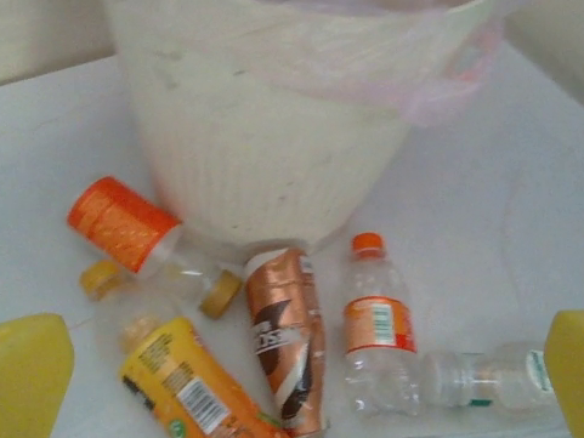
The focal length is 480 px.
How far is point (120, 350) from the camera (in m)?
0.348
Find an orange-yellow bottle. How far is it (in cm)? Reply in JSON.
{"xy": [204, 409], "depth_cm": 31.5}
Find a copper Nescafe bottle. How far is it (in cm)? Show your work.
Position in the image: (282, 299)
Edge pixels: (256, 353), (324, 343)
Apparent span = sqrt((324 - 256)^2 + (353 - 343)^2) = 69 px
True span: about 5.3 cm
Depth = focal length * true span / apparent span = 480 * 5.3 / 69 = 36.9 cm
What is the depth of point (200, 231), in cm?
40.5
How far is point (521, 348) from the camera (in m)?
0.387
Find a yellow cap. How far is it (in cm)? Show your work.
Position in the image: (220, 296)
Edge pixels: (208, 314), (234, 275)
Apparent span = sqrt((234 - 208)^2 + (314 - 275)^2) = 47 px
True span: about 3.7 cm
Depth = focal length * true span / apparent span = 480 * 3.7 / 47 = 37.8 cm
